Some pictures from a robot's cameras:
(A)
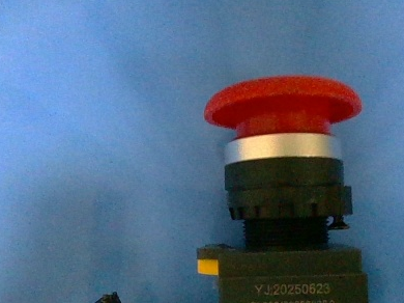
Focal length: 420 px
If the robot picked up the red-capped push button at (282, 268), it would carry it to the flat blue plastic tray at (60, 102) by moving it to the left in the frame.
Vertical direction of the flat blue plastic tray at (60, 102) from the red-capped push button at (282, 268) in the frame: up
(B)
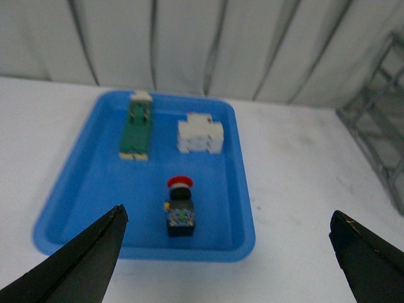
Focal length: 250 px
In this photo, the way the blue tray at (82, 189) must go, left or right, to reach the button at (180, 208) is right.
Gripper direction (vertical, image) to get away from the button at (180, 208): up.
